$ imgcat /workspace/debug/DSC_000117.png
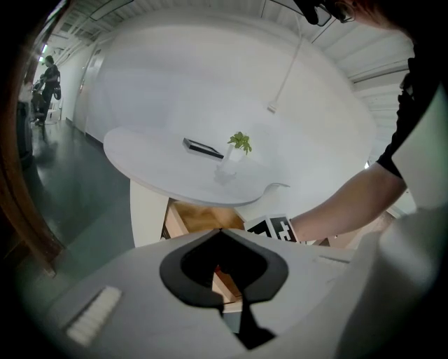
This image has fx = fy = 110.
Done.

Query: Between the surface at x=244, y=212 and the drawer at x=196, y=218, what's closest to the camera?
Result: drawer at x=196, y=218
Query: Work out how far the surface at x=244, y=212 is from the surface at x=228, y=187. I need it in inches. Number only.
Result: 35.1
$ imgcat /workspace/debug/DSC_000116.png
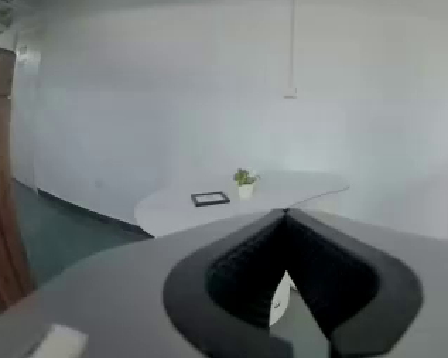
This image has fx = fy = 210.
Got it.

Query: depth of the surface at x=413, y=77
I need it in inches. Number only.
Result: 42.0
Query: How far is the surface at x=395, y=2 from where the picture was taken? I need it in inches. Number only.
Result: 36.5
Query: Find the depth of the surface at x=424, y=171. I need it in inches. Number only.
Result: 48.8
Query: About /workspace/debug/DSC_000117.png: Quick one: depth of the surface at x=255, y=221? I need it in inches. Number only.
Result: 7.1
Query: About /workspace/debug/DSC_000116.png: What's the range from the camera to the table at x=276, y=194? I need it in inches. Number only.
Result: 42.4
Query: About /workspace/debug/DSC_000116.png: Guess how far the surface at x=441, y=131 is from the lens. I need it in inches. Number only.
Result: 43.5
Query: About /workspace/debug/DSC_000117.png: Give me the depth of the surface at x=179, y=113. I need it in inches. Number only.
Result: 38.1
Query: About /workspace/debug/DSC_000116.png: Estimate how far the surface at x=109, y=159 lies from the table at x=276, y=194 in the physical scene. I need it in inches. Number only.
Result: 64.6
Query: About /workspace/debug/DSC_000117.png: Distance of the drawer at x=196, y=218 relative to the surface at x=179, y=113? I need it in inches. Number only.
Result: 42.5
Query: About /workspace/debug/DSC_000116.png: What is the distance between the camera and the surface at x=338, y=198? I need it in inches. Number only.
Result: 58.9
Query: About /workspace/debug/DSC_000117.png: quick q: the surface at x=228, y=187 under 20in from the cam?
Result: Yes
